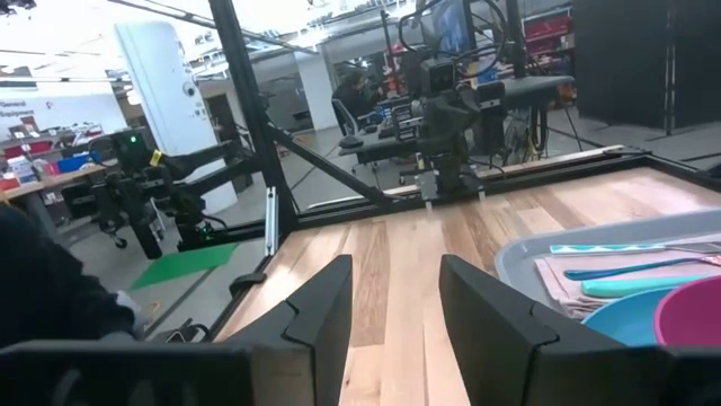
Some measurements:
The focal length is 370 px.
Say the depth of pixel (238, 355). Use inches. The depth is 1.4 in.
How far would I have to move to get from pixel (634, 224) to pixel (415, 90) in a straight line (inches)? 14.6 in
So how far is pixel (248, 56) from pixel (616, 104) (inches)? Around 175.2 in.
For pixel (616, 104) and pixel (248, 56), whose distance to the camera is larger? Pixel (616, 104) is the farther one.
